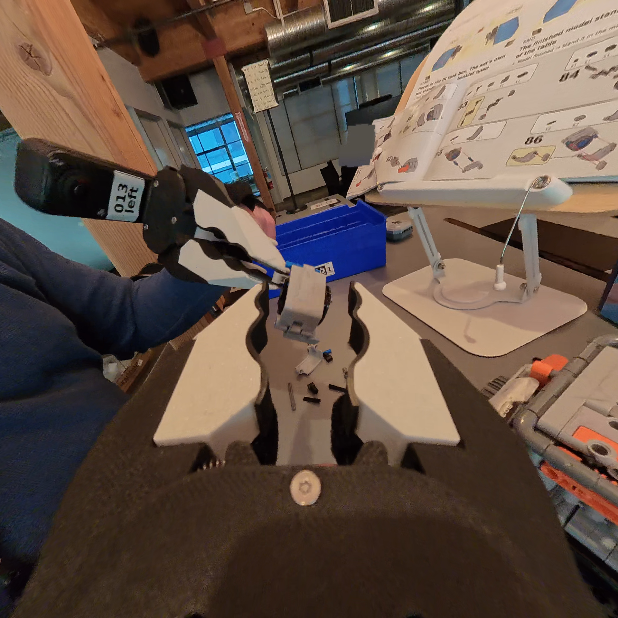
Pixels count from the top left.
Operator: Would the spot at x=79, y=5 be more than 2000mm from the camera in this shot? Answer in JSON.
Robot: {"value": true}
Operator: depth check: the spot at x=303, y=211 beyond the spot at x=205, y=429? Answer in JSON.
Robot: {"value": true}
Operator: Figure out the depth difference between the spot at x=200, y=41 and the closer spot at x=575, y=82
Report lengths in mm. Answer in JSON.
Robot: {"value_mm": 3585}
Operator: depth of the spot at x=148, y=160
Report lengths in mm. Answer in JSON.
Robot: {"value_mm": 700}
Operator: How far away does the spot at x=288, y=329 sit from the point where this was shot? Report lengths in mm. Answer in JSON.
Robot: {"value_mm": 164}
